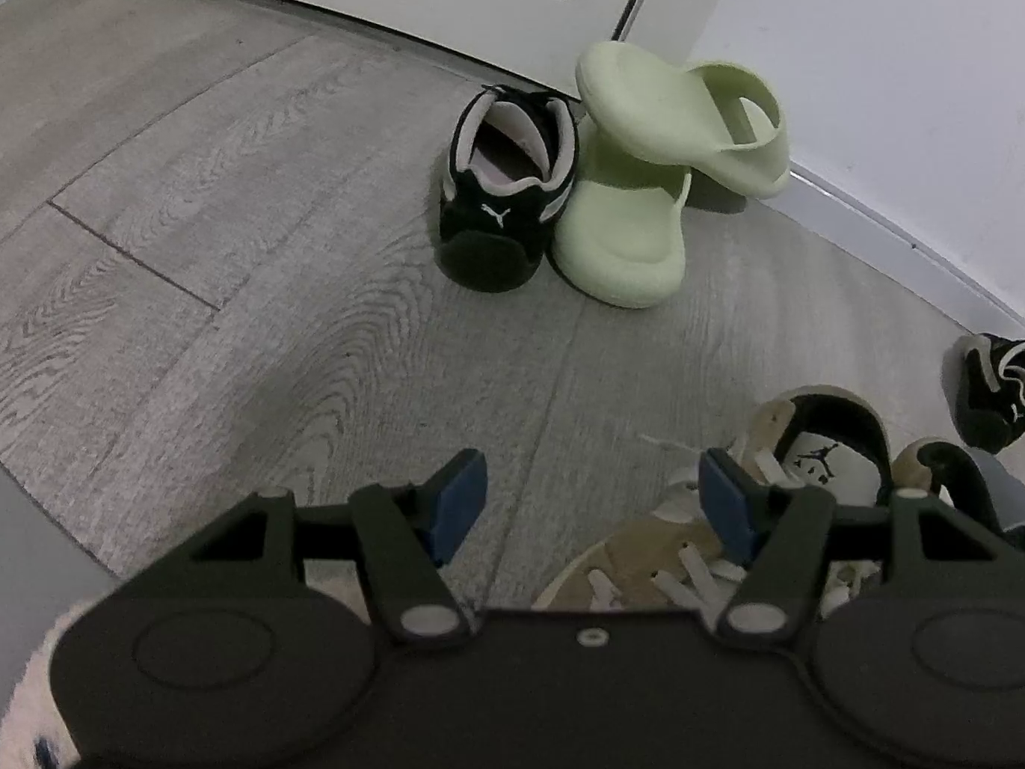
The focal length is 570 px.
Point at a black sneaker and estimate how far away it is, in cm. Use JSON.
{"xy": [512, 155], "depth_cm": 38.0}
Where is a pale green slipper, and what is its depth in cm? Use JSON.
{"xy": [712, 118], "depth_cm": 49.0}
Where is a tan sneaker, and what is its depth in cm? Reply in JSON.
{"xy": [662, 560], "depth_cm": 24.3}
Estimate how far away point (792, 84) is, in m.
0.55
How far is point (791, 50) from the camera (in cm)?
52.3
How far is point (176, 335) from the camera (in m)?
0.26
